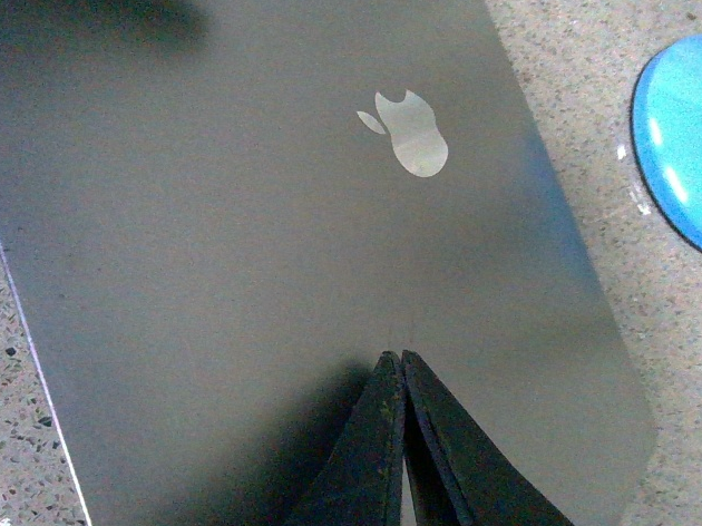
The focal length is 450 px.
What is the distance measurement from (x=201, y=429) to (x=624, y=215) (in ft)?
0.778

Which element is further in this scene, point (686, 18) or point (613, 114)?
point (686, 18)

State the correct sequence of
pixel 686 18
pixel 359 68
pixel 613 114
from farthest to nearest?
pixel 686 18 > pixel 613 114 > pixel 359 68

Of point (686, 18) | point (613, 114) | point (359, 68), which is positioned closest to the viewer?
point (359, 68)

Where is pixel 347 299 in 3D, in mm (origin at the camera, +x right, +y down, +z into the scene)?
(-1, 8, 102)

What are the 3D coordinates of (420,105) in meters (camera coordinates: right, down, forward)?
(0.021, -0.048, 0.134)

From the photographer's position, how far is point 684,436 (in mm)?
219

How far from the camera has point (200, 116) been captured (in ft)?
0.301

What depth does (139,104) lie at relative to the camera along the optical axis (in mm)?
85

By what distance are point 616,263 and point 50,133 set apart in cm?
24.2

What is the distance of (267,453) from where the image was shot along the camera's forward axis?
85 mm

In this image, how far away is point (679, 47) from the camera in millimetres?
252

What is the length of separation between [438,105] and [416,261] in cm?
5.6

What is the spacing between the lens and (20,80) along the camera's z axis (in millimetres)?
75

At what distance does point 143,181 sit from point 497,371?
0.335ft

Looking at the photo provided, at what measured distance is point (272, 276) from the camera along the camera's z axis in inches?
3.67

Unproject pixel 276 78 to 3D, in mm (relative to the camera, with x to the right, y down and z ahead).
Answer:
(-17, -43, 104)

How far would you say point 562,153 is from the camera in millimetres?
228

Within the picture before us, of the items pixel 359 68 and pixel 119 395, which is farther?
pixel 359 68

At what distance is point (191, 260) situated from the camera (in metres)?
0.085

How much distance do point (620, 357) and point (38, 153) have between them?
0.219m

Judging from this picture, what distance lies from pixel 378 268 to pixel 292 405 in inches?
1.51
